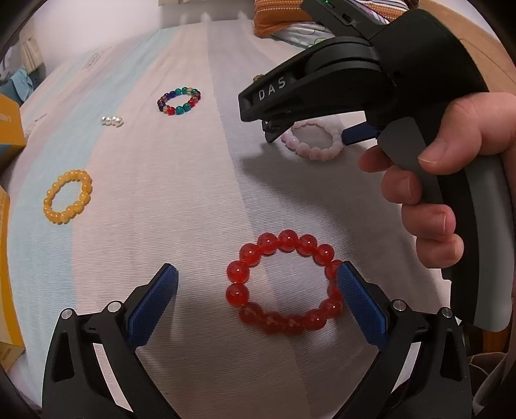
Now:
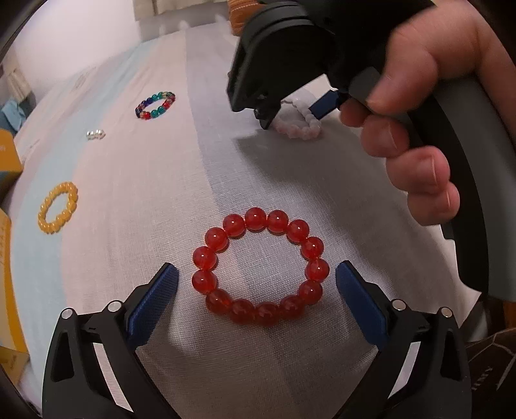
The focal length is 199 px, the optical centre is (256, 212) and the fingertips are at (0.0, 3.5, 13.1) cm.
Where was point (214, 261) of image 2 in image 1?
[247, 275]
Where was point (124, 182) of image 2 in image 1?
[149, 181]
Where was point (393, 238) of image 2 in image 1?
[397, 266]
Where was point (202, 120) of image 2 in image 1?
[232, 126]
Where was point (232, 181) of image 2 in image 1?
[265, 198]
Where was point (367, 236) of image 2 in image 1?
[378, 263]
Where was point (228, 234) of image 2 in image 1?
[262, 251]
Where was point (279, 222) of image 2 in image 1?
[309, 246]
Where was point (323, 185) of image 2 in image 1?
[345, 211]
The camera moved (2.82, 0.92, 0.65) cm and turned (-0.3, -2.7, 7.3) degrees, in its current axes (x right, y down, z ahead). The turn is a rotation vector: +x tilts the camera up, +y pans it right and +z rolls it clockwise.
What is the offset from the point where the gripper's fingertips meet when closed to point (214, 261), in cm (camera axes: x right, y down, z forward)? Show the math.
Match in image 1: (247, 275)
Lens distortion: small
Without the rotation = (247, 275) rotated by (0.3, 2.7, -7.3) degrees = (264, 274)
Disparity in x = 264 - 214 = 50 px
Pixels from centre = 264 - 256 = 8 px
Depth = (focal length * move right - pixels from centre * move ahead) / disparity = (199 * 2.82 - 8 * 0.65) / 50 = (561.18 - 5.2) / 50 = 555.98 / 50 = 11.1 cm
Right of the camera = (x - centre x) * depth / focal length = (214 - 256) * 11.1 / 199 = -2.3 cm
Down from the camera = (y - centre y) * depth / focal length = (261 - 212) * 11.1 / 199 = 2.7 cm
Offset = (right, down, depth) - fingertips = (-2.3, 2.7, 11.1) - (0.0, 3.5, 13.1) = (-2.3, -0.8, -2.0) cm
If I closed now, would that point be between the fingertips? maybe
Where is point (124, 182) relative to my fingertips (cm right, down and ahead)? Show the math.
Match in image 1: (149, 181)
Lens distortion: too large to triangulate
Depth: about 13.8 cm
Right of the camera: about -10.9 cm
Down from the camera: about -2.5 cm
Offset = (right, down, depth) - fingertips = (-10.9, -2.5, 13.8) - (0.0, 3.5, 13.1) = (-10.9, -6.0, 0.7) cm
If I closed now, would that point be between the fingertips? no
